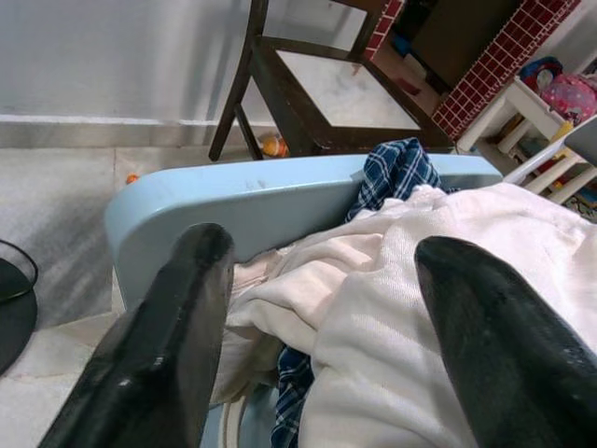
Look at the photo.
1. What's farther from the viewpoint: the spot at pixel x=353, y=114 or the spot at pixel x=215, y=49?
spot at pixel x=215, y=49
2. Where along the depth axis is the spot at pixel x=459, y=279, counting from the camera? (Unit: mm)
80
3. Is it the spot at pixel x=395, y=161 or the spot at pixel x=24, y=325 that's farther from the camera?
spot at pixel x=24, y=325
